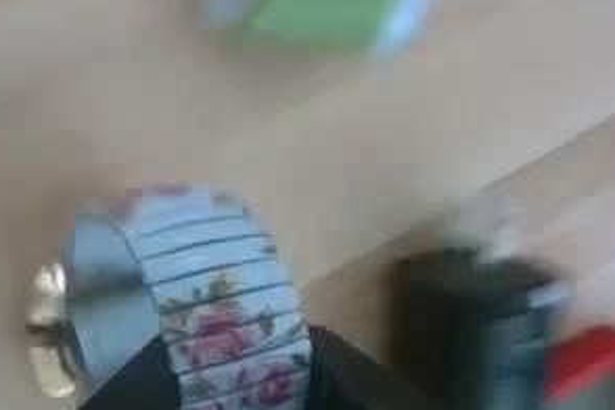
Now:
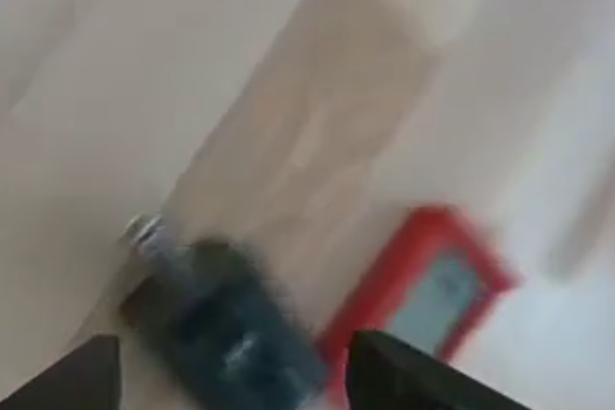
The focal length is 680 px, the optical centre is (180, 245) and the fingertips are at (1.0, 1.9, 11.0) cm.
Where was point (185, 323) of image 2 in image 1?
[483, 301]
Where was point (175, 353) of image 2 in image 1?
[464, 320]
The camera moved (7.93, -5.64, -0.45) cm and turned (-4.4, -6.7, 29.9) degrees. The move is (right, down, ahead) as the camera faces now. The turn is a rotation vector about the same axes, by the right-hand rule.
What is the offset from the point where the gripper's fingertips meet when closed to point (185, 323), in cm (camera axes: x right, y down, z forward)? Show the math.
Same point in image 1: (483, 301)
Lens distortion: small
Corrected for the turn = (483, 301) rotated by (4.4, 6.7, -29.9) degrees = (555, 62)
Disparity in x = 555 − 185 = 370 px
Pixels from centre = 555 − 180 = 375 px
Depth = (focal length × move right − pixels from centre × move ahead) ÷ disparity = (680 × 7.93 − 375 × (-0.45)) ÷ 370 = (5392.4 − (-168.75)) ÷ 370 = 5561.15 ÷ 370 = 15.0 cm
Right of the camera = (x − centre x) × depth ÷ focal length = (185 − 180) × 15.0 ÷ 680 = 0.1 cm
Down from the camera = (y − centre y) × depth ÷ focal length = (323 − 245) × 15.0 ÷ 680 = 1.7 cm
Offset = (right, down, depth) − fingertips = (0.1, 1.7, 15.0) − (1.0, 1.9, 11.0) = (-0.9, -0.2, 4.0) cm
Is that point where the fingertips would close? no
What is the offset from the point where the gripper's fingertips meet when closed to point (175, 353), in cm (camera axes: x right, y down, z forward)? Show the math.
Same point in image 1: (464, 320)
Lens distortion: small
Corrected for the turn = (464, 320) rotated by (4.4, 6.7, -29.9) degrees = (546, 91)
Disparity in x = 546 − 175 = 371 px
Pixels from centre = 546 − 180 = 366 px
Depth = (focal length × move right − pixels from centre × move ahead) ÷ disparity = (680 × 7.93 − 366 × (-0.45)) ÷ 371 = (5392.4 − (-164.7)) ÷ 371 = 5557.1 ÷ 371 = 15.0 cm
Right of the camera = (x − centre x) × depth ÷ focal length = (175 − 180) × 15.0 ÷ 680 = -0.1 cm
Down from the camera = (y − centre y) × depth ÷ focal length = (353 − 245) × 15.0 ÷ 680 = 2.4 cm
Offset = (right, down, depth) − fingertips = (-0.1, 2.4, 15.0) − (1.0, 1.9, 11.0) = (-1.1, 0.5, 4.0) cm
Is that point where the fingertips would close? no
